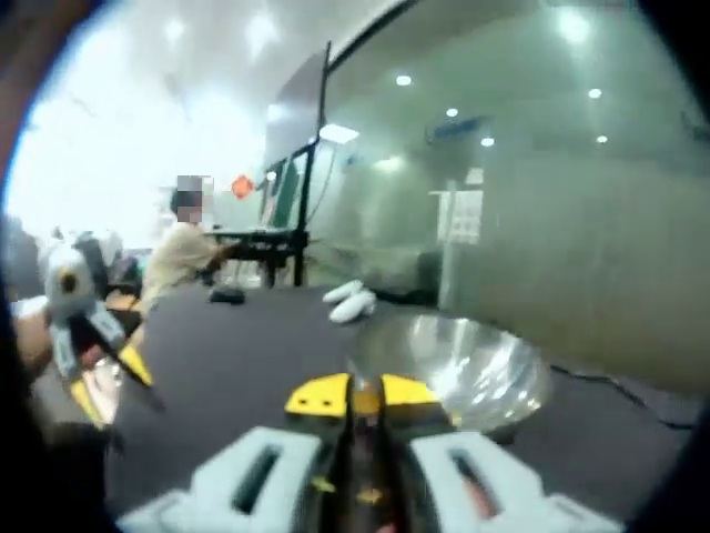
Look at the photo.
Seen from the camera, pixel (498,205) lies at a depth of 486 mm.
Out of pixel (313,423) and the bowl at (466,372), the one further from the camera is the bowl at (466,372).
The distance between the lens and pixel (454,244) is 617 mm.
